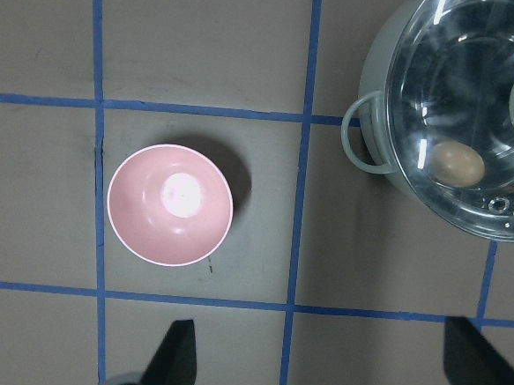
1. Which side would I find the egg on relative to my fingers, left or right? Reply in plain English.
It's right for the egg.
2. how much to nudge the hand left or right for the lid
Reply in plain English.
7.1 in right, approximately.
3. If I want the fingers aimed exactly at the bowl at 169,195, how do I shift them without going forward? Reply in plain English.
Go 5.8 in left and 0.3 in up.
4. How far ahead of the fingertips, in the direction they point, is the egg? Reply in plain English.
Looks like 9.8 in.
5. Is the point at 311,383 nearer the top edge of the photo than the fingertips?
No.
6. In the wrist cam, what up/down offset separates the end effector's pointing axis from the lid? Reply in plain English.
Just 4.6 in up.
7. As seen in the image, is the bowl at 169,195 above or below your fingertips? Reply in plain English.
The bowl at 169,195 appears above the fingertips in the image.
